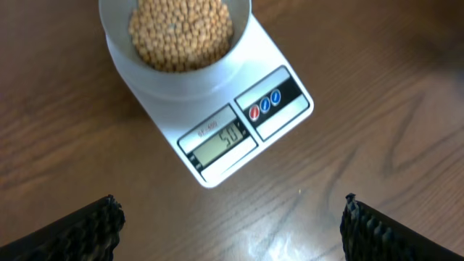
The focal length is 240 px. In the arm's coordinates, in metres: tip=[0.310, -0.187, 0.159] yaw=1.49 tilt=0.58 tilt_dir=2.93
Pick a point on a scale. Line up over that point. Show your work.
Scale: at (228, 106)
Spot straight below the gripper: (220, 181)
Offset right in the image ≈ 0.007 m
Offset up in the image ≈ 0.077 m
Image right, in the arm's axes = (cos(yaw), sin(yaw)) = (cos(1.49), sin(1.49)) = (0.081, 0.997)
Image up, in the arm's axes = (-sin(yaw), cos(yaw)) = (-0.997, 0.081)
Move = offset right × image right + offset up × image up = 0.007 × (0.081, 0.997) + 0.077 × (-0.997, 0.081) = (-0.076, 0.013) m
Goal = tip + move = (0.310, -0.187) + (-0.076, 0.013) = (0.234, -0.174) m
Distance to move = √((-0.076)² + 0.013²) = 0.077 m
Lined up already (within 0.02 m)? 0.077 ≥ 0.02, so no
